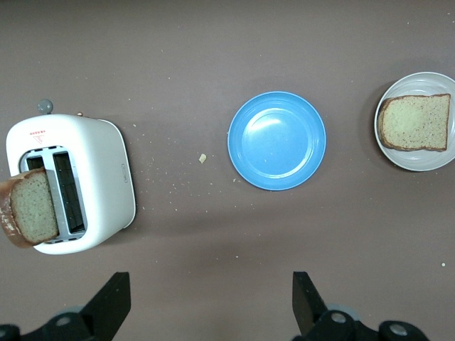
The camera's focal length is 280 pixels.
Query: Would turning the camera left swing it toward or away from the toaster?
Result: toward
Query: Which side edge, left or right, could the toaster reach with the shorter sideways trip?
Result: left
